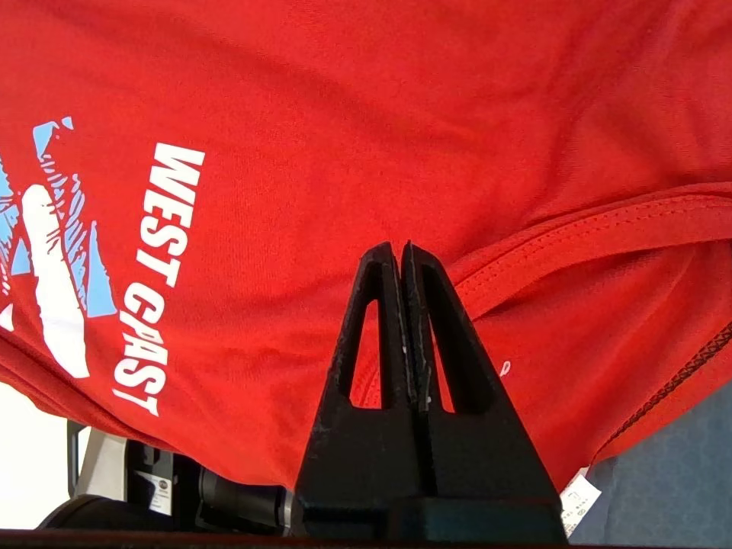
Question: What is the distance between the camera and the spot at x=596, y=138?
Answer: 15.3 cm

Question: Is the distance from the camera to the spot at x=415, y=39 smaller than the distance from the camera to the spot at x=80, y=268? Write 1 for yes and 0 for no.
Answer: 1

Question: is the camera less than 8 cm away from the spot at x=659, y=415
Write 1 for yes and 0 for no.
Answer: 0

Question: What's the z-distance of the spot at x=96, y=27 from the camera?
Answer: 21.0 cm

